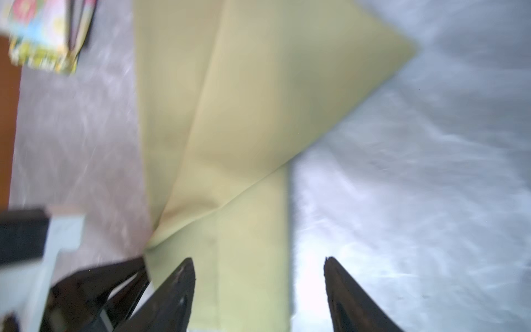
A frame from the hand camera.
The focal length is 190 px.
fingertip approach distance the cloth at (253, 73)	0.161 metres.
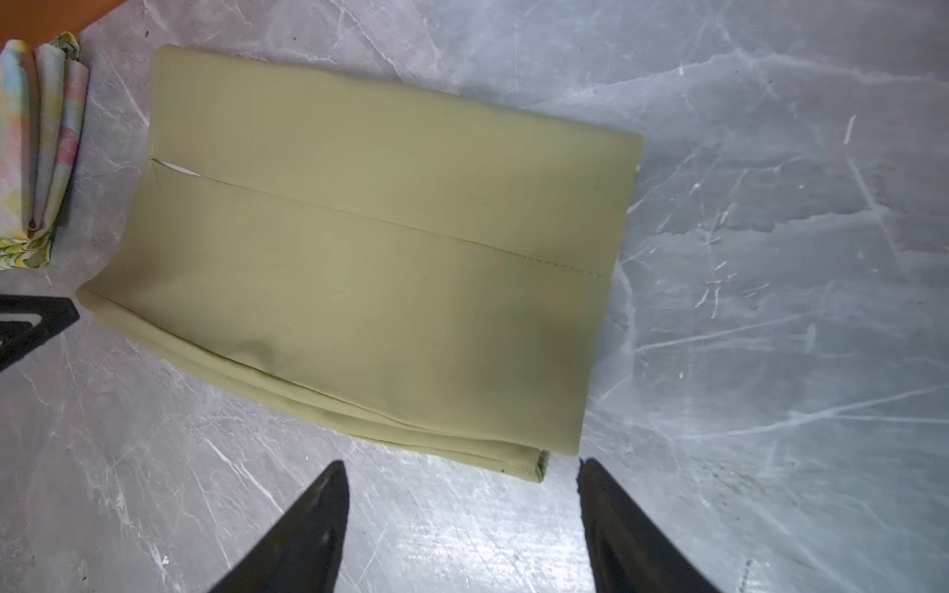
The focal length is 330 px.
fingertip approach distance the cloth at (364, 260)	0.123 metres.
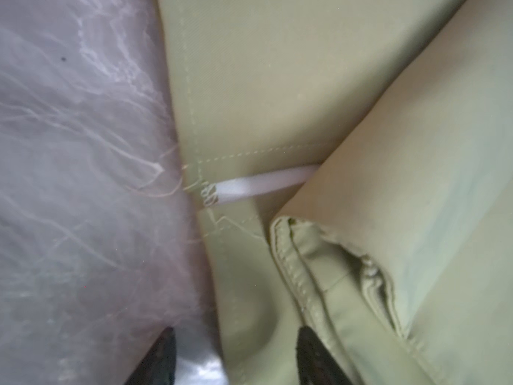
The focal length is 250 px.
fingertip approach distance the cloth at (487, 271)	0.031 metres.
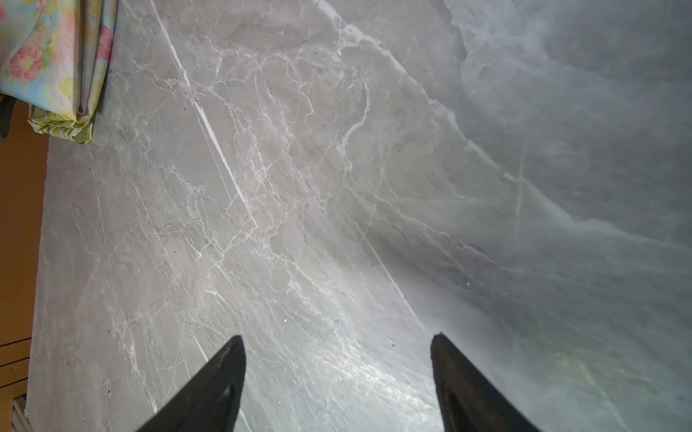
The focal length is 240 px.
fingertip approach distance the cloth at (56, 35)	0.272 metres.
